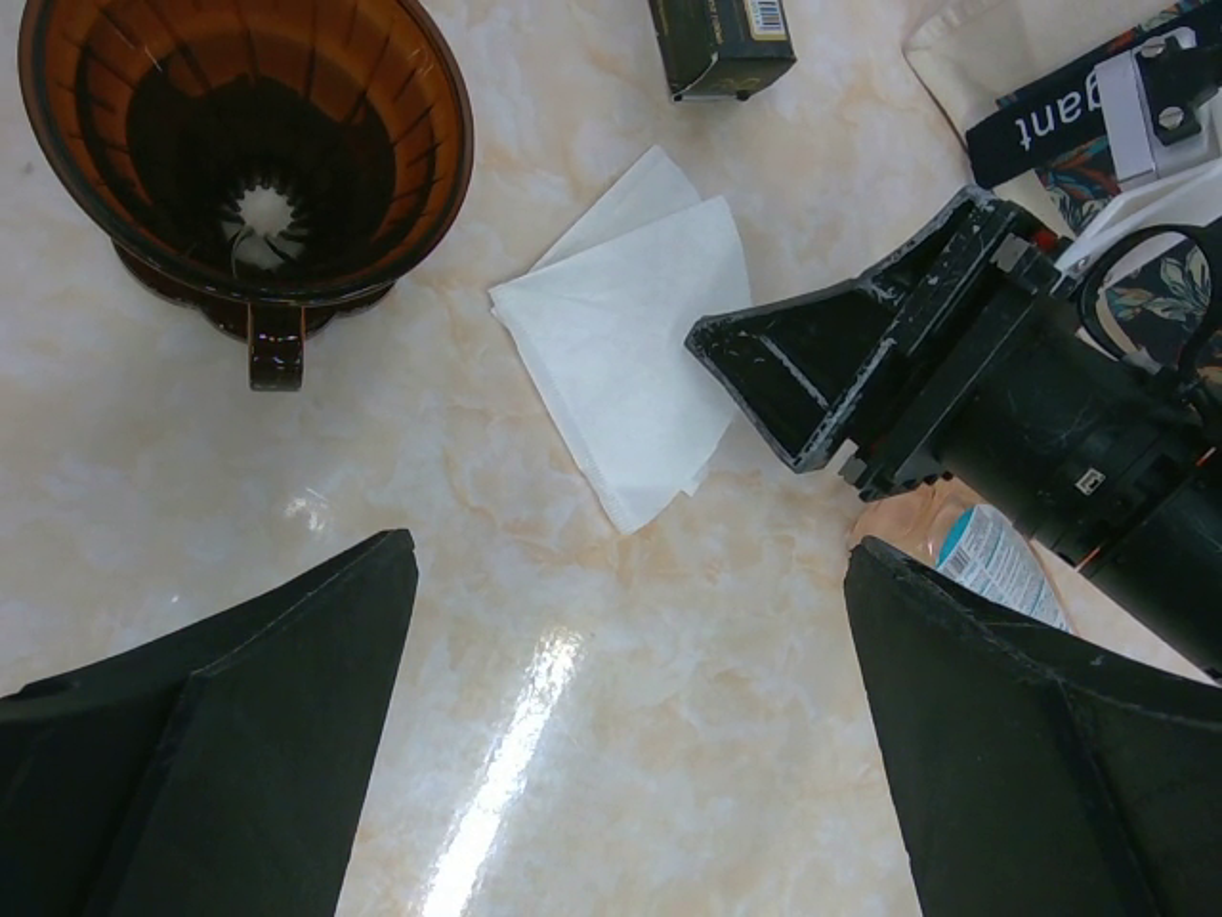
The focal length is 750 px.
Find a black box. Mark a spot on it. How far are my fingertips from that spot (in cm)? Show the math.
Where the fingertips would meet: at (625, 556), depth: about 14.9 cm
Black box: at (728, 48), depth: about 30.9 cm
Ahead = object depth - fingertip depth = 30.9 - 14.9 = 16.0 cm
Right of the fingertips: about 4.4 cm
Down from the fingertips: about -19.1 cm
Total distance = sqrt(ahead^2 + right^2 + down^2) = sqrt(16.0^2 + 4.4^2 + (-19.1)^2) = 25.3 cm
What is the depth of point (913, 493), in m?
0.361
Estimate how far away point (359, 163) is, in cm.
24.2
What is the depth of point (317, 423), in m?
0.268
